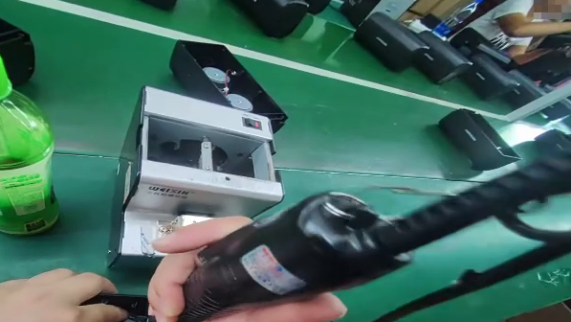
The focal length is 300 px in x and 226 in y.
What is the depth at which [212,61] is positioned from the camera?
563mm

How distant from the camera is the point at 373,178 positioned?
1039mm

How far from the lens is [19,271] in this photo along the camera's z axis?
198 millimetres

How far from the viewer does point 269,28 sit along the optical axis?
87.5 cm

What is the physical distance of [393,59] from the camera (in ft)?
5.43

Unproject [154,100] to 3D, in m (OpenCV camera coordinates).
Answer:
(-0.108, -0.067, 0.257)

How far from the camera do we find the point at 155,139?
0.896 feet

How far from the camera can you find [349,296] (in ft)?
1.46

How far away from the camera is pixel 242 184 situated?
0.805ft

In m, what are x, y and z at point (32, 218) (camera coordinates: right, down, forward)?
(-0.218, 0.057, 0.209)

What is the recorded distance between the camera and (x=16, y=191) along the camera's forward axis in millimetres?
168
